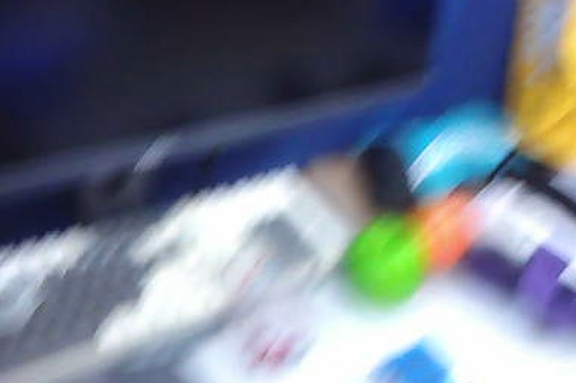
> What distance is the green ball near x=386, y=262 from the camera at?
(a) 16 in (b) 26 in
(b) 26 in
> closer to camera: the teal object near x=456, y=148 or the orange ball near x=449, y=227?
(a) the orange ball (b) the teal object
(a) the orange ball
